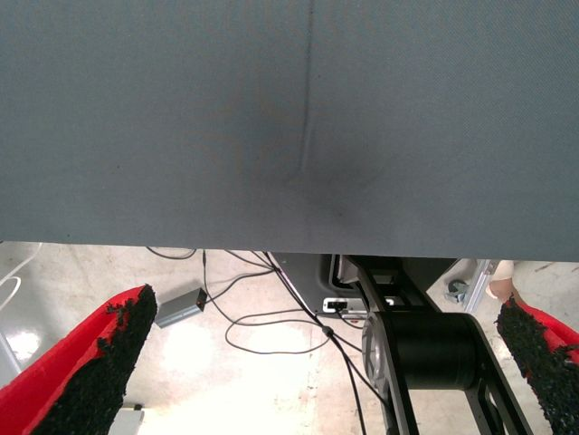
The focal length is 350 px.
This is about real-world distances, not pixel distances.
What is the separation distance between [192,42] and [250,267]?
4.167 feet

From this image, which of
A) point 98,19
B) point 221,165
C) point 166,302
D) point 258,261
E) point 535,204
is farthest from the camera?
point 166,302

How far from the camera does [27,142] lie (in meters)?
0.23

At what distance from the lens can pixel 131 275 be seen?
4.771ft

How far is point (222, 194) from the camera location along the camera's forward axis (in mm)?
253

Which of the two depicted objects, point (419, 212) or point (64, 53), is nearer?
point (64, 53)

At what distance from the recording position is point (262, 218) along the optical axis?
10.43 inches

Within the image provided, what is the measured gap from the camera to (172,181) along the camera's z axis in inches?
9.72

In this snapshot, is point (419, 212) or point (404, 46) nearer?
point (404, 46)

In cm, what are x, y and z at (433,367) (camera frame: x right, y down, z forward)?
(21.2, 22.2, 53.7)

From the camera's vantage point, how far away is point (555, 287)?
1.44 meters

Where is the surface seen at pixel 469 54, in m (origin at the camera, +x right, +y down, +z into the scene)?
(0.103, -0.099, 0.207)

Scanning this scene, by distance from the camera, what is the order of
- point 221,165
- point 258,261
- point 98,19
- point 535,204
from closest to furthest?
point 98,19 → point 221,165 → point 535,204 → point 258,261

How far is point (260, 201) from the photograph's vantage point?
0.26 m

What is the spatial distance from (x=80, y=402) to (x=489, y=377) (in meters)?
0.59

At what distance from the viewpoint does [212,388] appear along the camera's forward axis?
184.8 cm

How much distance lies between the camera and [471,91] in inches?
8.60

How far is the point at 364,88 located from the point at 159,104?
0.13 metres

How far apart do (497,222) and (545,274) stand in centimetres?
142.7

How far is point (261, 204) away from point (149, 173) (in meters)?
0.08

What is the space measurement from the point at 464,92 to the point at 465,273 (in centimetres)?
130.4

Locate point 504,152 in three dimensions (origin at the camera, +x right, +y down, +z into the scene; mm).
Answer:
(143, -48, 240)
